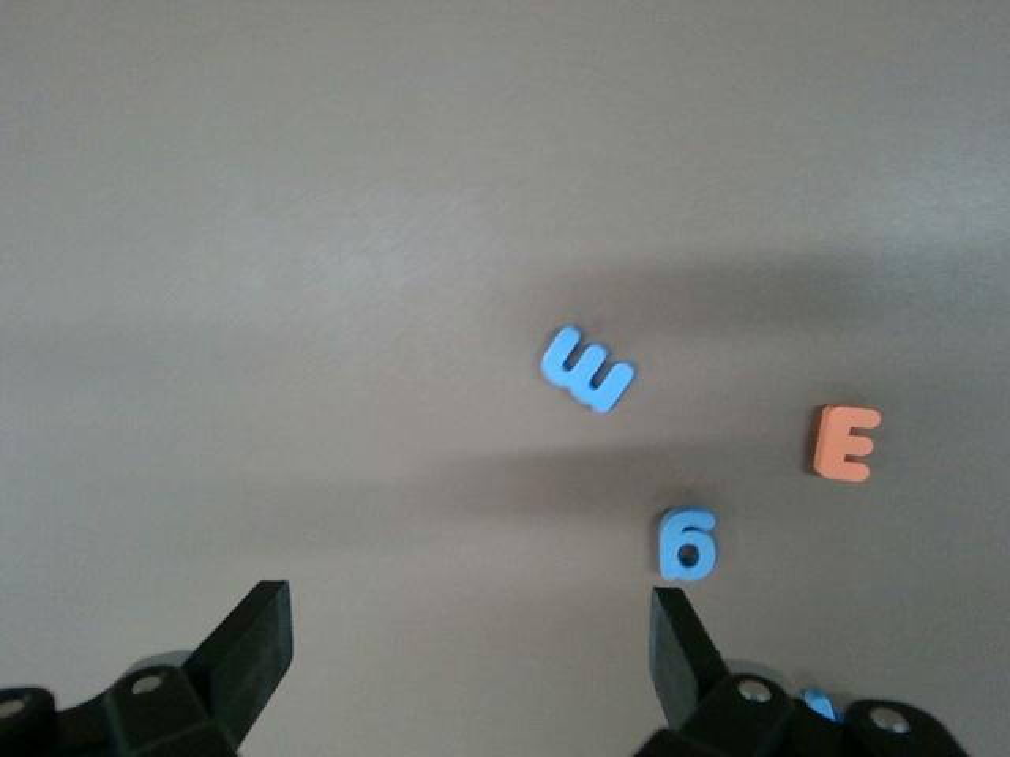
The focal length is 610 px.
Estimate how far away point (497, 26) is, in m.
0.252
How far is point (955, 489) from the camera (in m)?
0.263
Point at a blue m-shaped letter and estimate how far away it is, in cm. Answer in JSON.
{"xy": [602, 395], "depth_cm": 26.5}
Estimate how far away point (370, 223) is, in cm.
27.0
